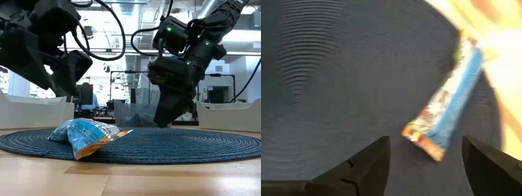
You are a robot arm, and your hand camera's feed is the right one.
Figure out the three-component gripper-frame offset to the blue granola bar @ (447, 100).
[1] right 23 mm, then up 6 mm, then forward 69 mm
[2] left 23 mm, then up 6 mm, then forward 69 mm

[1] right 23 mm, then up 6 mm, then forward 69 mm

